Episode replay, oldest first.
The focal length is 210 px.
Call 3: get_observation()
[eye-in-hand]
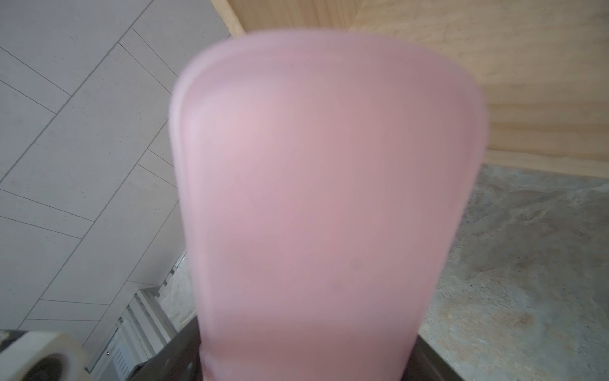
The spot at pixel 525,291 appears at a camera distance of 25 cm.
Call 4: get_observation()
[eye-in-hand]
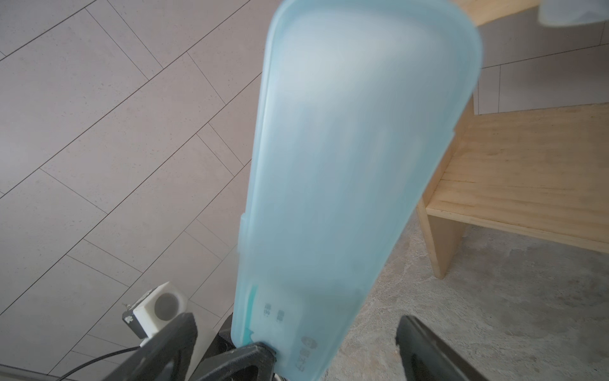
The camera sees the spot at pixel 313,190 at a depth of 10 cm.
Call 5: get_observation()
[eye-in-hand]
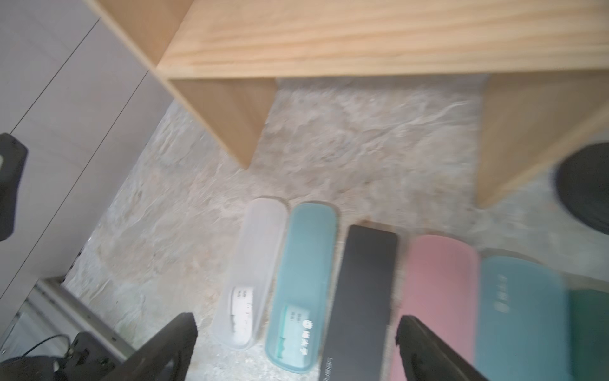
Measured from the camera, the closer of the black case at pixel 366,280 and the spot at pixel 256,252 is the black case at pixel 366,280.
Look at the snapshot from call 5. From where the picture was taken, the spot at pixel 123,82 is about 57 cm away.
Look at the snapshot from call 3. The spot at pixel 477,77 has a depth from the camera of 15 cm.
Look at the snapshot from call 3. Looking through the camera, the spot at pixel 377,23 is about 22 cm away.
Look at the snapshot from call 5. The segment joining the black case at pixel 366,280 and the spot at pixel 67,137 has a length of 69 cm.
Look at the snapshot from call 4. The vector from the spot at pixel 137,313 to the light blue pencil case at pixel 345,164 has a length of 21 cm.
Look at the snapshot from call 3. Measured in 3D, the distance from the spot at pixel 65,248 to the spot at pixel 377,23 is 63 cm.
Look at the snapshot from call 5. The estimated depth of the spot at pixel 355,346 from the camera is 27 cm.
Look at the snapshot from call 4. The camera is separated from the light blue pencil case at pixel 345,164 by 9 cm.
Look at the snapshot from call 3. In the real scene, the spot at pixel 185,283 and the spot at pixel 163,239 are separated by 14 cm, point to point.
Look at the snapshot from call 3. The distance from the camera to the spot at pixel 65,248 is 42 cm.
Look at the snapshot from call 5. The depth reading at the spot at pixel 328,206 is 35 cm.
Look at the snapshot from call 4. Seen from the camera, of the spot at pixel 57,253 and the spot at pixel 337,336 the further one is the spot at pixel 57,253.
